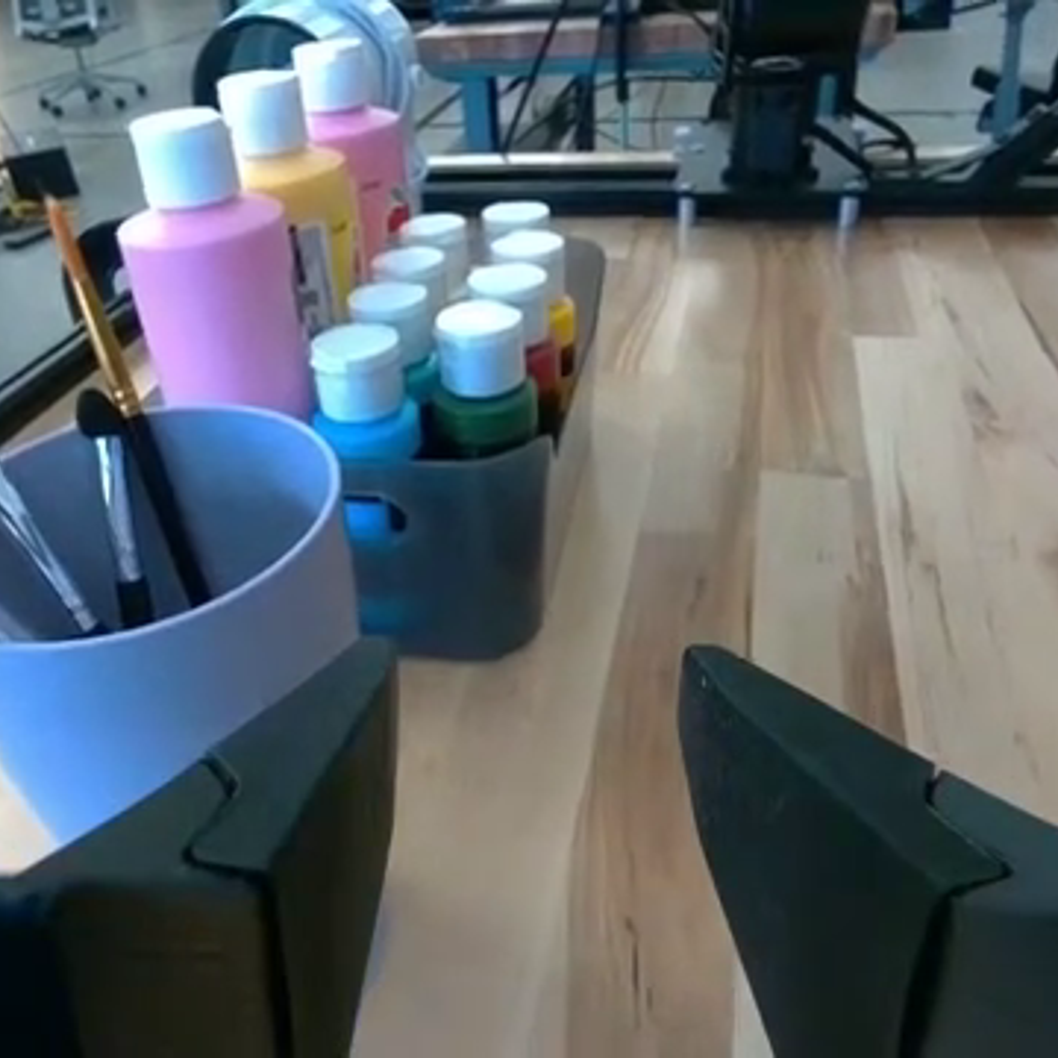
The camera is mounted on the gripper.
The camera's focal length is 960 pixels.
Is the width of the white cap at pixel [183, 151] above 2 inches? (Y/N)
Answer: N
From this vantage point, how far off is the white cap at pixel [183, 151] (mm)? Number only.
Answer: 263
